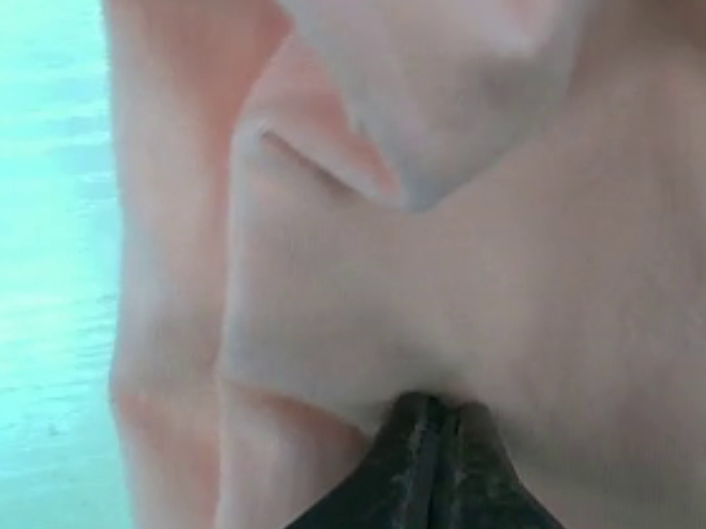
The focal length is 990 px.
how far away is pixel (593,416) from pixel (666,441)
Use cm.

1.1 centimeters

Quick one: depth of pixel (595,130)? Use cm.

12.8 centimeters

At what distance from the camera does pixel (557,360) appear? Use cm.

13.6 centimeters

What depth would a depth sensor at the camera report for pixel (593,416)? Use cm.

13.7 centimeters

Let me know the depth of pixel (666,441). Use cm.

13.6 centimeters

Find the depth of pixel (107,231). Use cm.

14.5 centimeters

